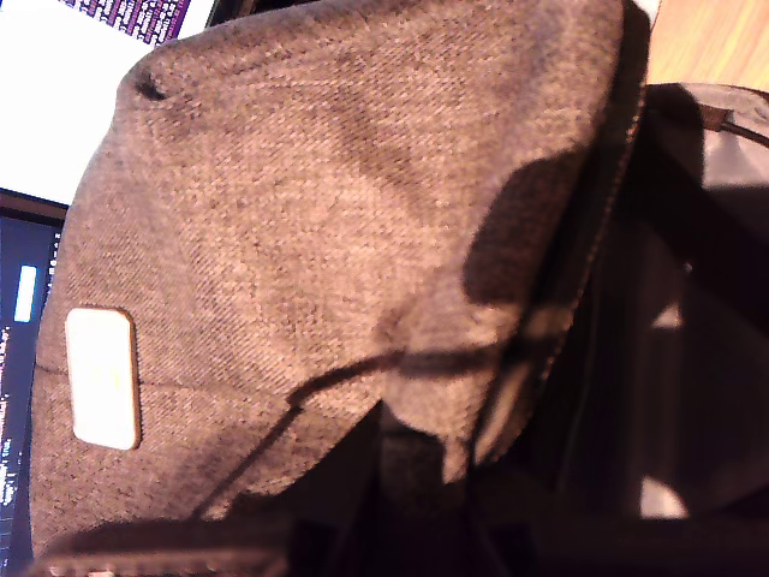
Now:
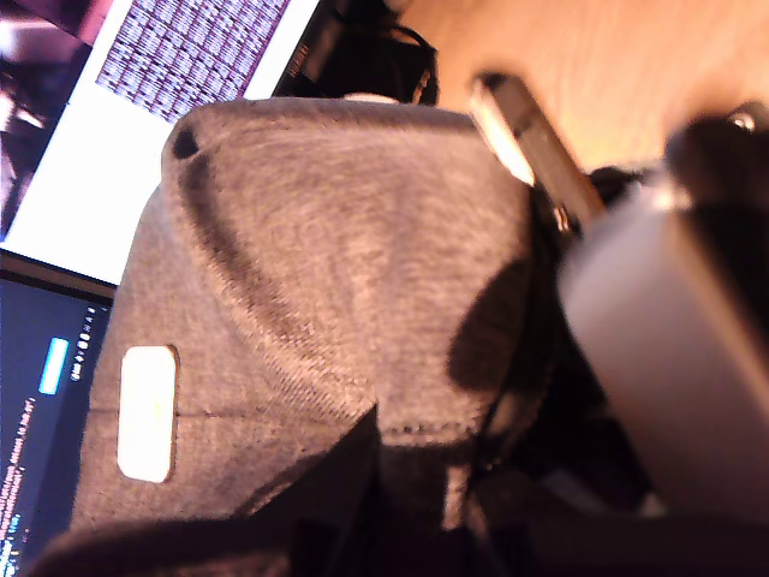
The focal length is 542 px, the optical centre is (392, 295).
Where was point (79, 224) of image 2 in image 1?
[33, 144]
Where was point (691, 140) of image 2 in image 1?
moved
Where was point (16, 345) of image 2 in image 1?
out of view
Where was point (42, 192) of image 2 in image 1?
out of view
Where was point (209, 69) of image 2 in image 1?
out of view
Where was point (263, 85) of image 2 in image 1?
out of view
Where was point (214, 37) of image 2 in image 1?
out of view
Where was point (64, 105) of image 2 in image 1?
out of view
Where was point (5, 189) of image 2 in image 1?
out of view
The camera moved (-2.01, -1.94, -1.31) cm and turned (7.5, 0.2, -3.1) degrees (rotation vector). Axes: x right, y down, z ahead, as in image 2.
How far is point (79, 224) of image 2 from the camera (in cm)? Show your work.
In image 1: (33, 144)
Lens distortion: small
Corrected for the turn = (33, 144) rotated by (-7.5, -0.2, 3.1) degrees = (47, 199)
Shift in x = 47 - 79 = -32 px
Pixels from centre = 47 - 392 = -345 px
Depth = (focal length · move right - pixels from centre · move ahead) / shift = (542 · (-2.01) - (-345) · (-1.31)) / (-32) = (-1089.42 - 451.95) / (-32) = -1541.37 / (-32) = 48.2 cm
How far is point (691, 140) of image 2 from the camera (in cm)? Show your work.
In image 1: it moved, so can't triangulate
Depth by eye ≈ 7.0 cm
